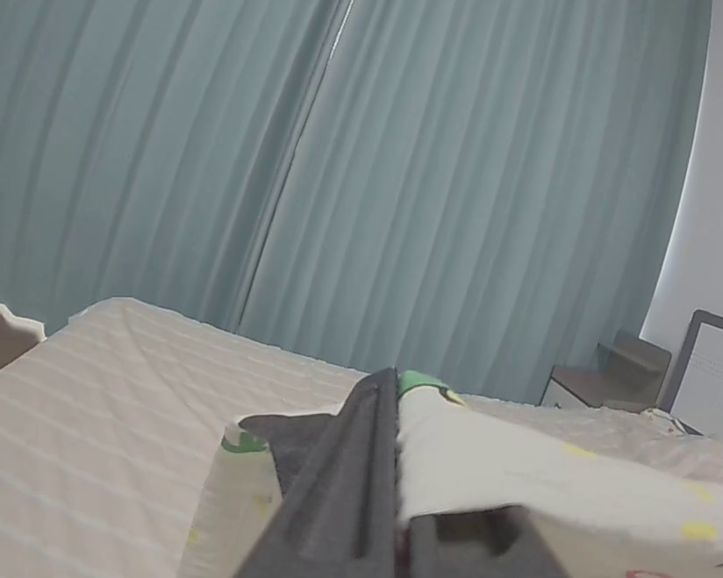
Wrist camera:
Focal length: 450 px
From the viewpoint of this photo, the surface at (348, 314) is 1.68m away.
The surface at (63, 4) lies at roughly 1.28m from the camera.
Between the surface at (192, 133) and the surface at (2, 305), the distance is 1.03m.
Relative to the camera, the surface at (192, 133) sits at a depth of 1.46m.
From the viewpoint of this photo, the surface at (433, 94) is 1.52m away.
